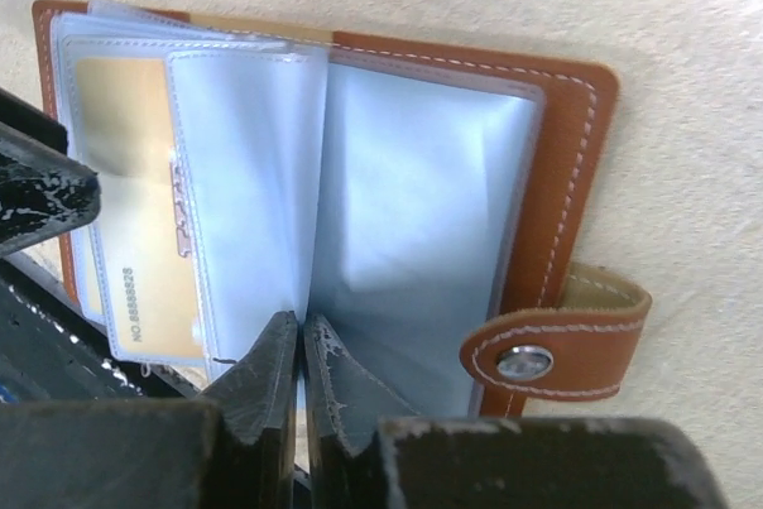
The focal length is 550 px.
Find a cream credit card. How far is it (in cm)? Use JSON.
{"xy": [126, 119], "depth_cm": 14.6}
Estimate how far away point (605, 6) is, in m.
0.100
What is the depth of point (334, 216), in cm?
13.3
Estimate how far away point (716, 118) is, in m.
0.097
